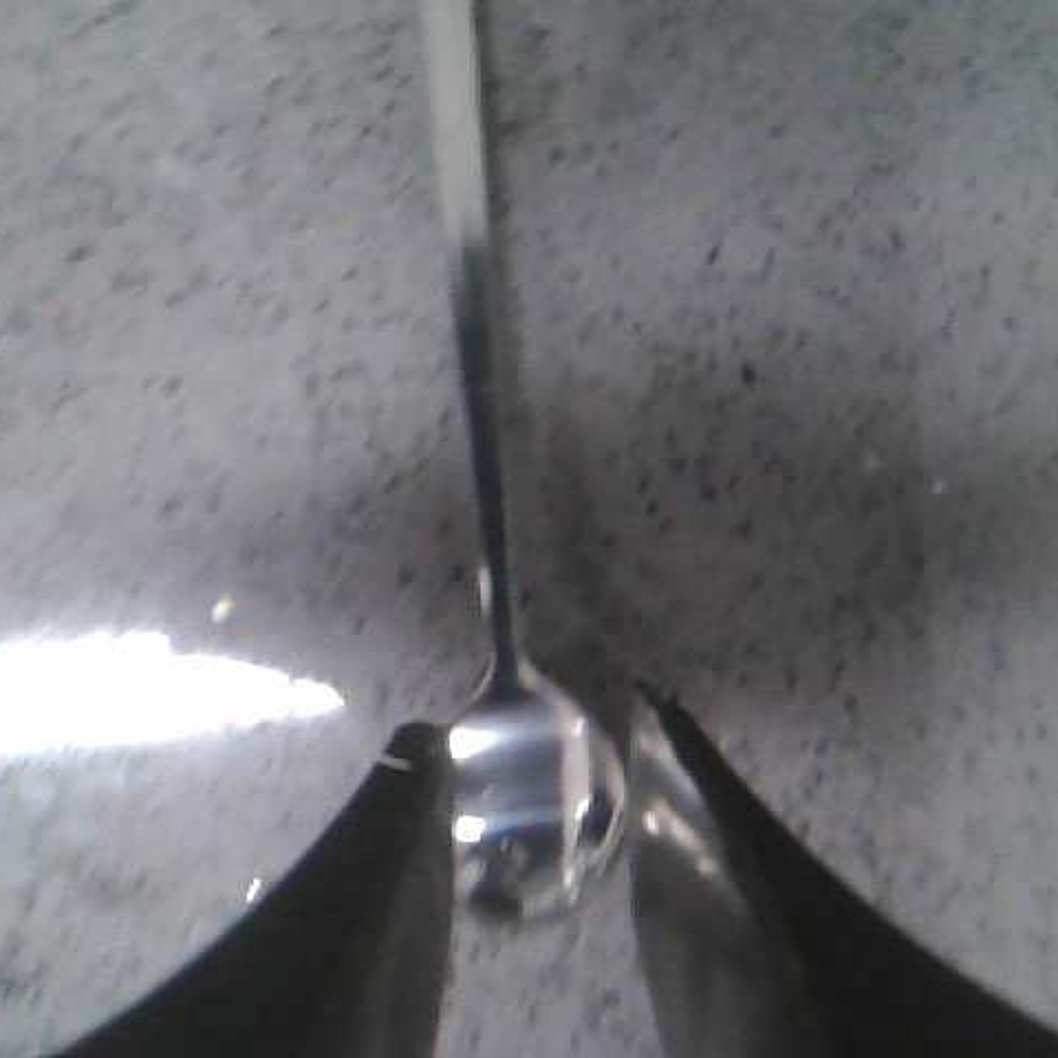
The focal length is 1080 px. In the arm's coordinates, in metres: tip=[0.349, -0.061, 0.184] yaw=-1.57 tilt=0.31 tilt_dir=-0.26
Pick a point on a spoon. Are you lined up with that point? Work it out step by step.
Spoon: at (538, 770)
Going straight down, the gripper lands at: (520, 666)
Offset right in the image ≈ 0.002 m
Offset up in the image ≈ -0.018 m
Image right, in the arm's axes = (cos(yaw), sin(yaw)) = (cos(-1.57), sin(-1.57)) = (0.001, -1.000)
Image up, in the arm's axes = (-sin(yaw), cos(yaw)) = (1.000, 0.001)
Move = offset right × image right + offset up × image up = 0.002 × (0.001, -1.000) + (-0.018) × (1.000, 0.001) = (-0.018, -0.002) m
Target = tip + move = (0.349, -0.061) + (-0.018, -0.002) = (0.331, -0.063) m
Length of the move = √((-0.018)² + (-0.002)²) = 0.018 m
Lined up (within 0.02 m)? 0.018 < 0.02, so yes
